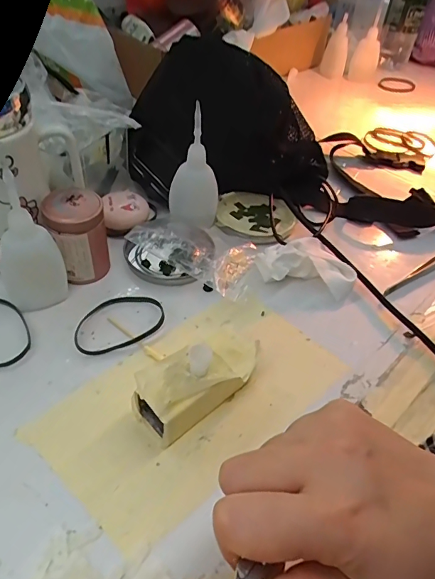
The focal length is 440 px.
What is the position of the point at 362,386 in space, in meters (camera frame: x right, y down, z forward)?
(0.104, 0.070, 0.317)

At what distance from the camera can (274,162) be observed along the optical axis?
441 mm

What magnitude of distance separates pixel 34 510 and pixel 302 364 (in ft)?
0.640

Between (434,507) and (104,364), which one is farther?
(104,364)

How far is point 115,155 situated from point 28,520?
31.7cm

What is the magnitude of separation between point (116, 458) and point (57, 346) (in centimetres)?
9.7

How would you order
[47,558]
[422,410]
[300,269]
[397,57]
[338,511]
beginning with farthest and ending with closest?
[397,57]
[300,269]
[422,410]
[47,558]
[338,511]

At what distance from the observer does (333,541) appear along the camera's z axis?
154mm

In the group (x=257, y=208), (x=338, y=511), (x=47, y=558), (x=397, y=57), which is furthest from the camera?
(x=397, y=57)

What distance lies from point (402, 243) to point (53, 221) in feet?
1.081

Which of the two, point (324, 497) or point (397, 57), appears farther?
point (397, 57)

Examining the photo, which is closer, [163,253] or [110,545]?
[110,545]

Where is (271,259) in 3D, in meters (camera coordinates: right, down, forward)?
(0.045, -0.026, 0.373)

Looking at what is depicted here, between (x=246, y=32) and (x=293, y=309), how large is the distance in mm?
440

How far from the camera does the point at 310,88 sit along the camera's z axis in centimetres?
75.0

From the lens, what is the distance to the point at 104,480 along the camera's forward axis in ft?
0.840

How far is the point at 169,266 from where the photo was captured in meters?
0.378

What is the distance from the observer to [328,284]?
37.6 cm

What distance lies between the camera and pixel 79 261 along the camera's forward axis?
1.142ft

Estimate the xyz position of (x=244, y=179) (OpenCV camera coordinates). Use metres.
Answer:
(0.028, -0.114, 0.455)

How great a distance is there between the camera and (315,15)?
0.713 m

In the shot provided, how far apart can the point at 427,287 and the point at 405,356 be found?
0.298 feet

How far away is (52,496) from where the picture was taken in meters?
0.248
